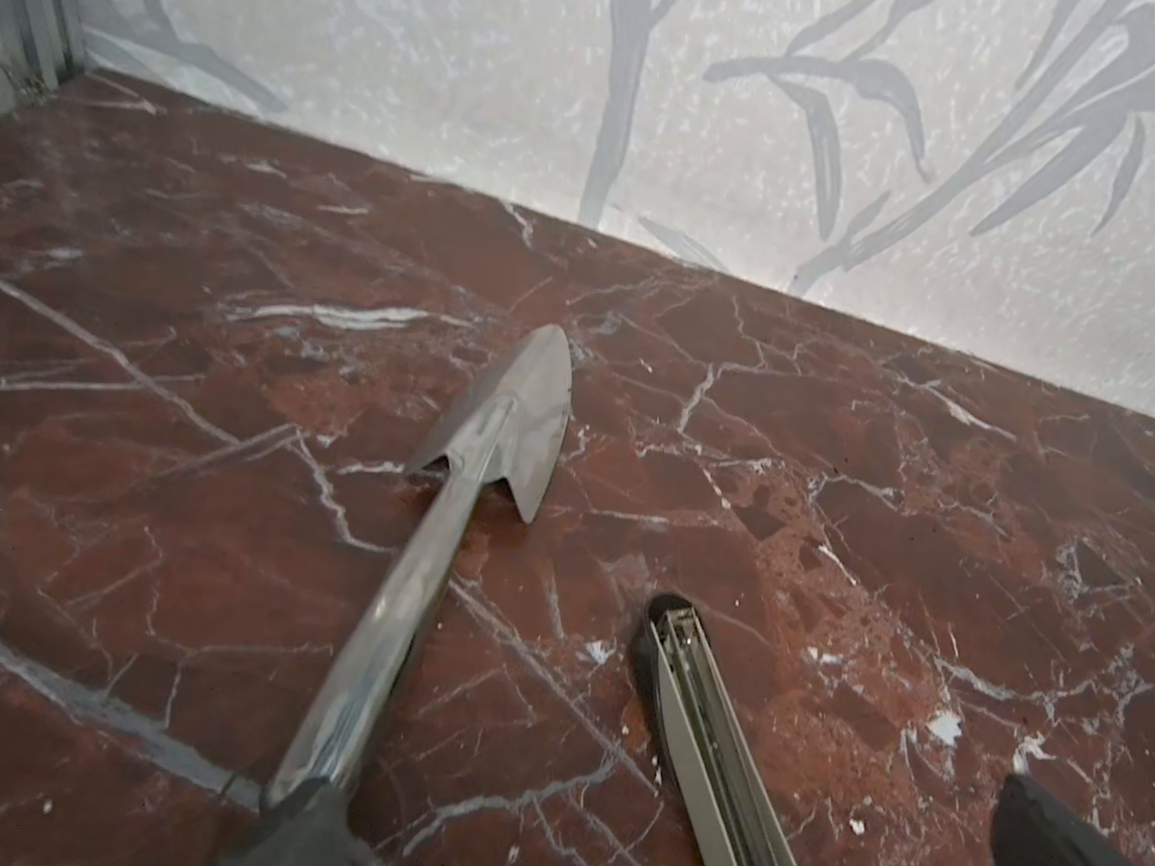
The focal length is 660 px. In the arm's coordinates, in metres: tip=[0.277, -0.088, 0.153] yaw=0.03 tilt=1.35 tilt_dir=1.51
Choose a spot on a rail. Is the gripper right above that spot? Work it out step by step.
Rail: at (730, 800)
Spot straight below the gripper: below the image
Error right in the image ≈ 0.072 m
Error up in the image ≈ 0.060 m
Image right, in the arm's axes = (cos(yaw), sin(yaw)) = (cos(0.03), sin(0.03)) = (1.000, 0.030)
Image up, in the arm's axes = (-sin(yaw), cos(yaw)) = (-0.030, 1.000)
Move = error right · image right + error up · image up = 0.072 · (1.000, 0.030) + 0.060 · (-0.030, 1.000) = (0.070, 0.062) m
Target = tip + move = (0.277, -0.088) + (0.070, 0.062) = (0.347, -0.026) m
Length of the move = √(0.070² + 0.062²) = 0.094 m
Lined up (within 0.02 m)? 0.094 ≥ 0.02, so no
